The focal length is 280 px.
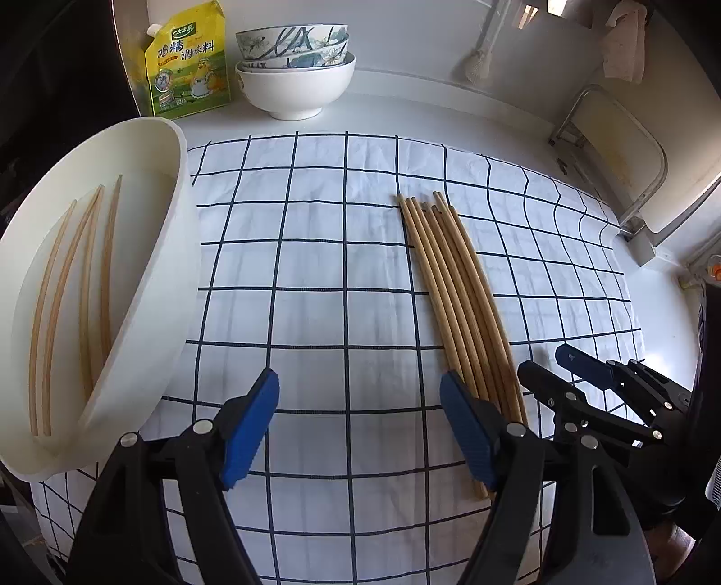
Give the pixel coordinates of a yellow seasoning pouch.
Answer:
(189,67)

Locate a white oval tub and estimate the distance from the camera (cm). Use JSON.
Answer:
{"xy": [176, 251], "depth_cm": 10.8}

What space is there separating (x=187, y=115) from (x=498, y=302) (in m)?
0.45

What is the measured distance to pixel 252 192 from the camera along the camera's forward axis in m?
0.21

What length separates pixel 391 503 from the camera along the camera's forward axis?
13.1cm

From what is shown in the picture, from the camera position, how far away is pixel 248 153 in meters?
0.22

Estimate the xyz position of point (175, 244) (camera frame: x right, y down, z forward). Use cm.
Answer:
(-8.6, -2.7, 10.6)

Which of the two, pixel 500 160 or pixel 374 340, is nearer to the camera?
pixel 374 340

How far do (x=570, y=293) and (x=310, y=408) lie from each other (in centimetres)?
25.1

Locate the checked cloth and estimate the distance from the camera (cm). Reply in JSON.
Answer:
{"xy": [315, 269], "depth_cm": 18.7}

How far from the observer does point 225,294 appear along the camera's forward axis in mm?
172

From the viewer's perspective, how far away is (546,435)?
0.16 meters

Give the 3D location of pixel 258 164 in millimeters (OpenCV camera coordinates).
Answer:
(-93, -126, 217)

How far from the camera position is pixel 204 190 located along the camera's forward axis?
0.20 metres

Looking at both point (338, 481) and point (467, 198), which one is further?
point (467, 198)

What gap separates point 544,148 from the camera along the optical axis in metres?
0.34

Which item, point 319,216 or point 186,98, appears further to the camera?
point 186,98

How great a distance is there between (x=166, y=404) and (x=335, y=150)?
24.5cm

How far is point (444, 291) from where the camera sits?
18.8 centimetres

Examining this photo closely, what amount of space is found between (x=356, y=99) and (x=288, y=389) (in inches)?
14.50
